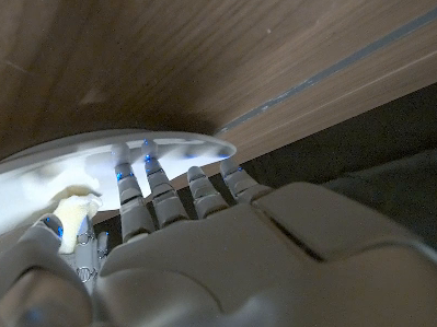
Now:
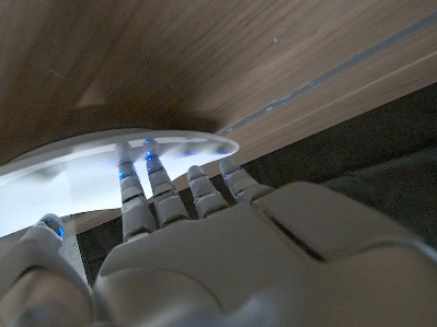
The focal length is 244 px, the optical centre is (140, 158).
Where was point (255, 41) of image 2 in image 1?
[246, 32]
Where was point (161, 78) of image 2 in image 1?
[142, 73]
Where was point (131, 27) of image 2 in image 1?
[99, 13]
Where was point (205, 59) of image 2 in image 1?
[190, 52]
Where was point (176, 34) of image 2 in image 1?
[154, 22]
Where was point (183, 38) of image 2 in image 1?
[162, 27]
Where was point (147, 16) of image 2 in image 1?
out of view
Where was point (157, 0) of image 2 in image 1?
out of view
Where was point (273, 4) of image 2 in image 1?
out of view
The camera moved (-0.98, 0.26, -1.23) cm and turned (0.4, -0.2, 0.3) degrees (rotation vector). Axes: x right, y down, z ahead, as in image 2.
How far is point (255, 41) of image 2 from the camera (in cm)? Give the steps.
In image 1: (246, 32)
Lens distortion: small, but non-square pixels can throw off triangulation
Depth by eye ~ 11.9 cm
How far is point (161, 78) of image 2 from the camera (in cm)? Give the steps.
In image 1: (142, 73)
Lens distortion: small, but non-square pixels can throw off triangulation
Depth by eye ~ 12.6 cm
